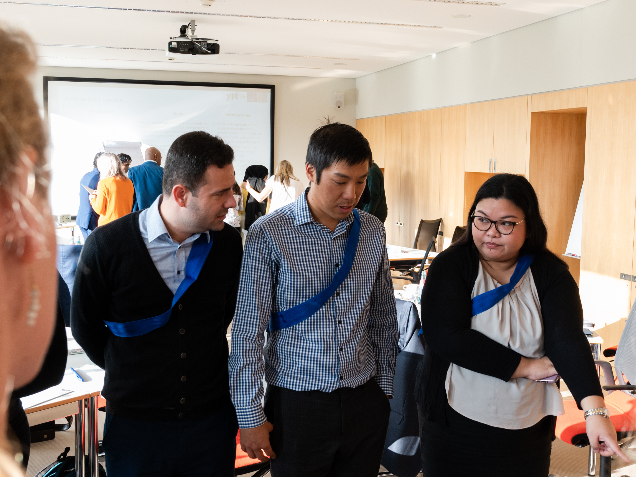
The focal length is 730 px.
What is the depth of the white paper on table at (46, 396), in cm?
270.9
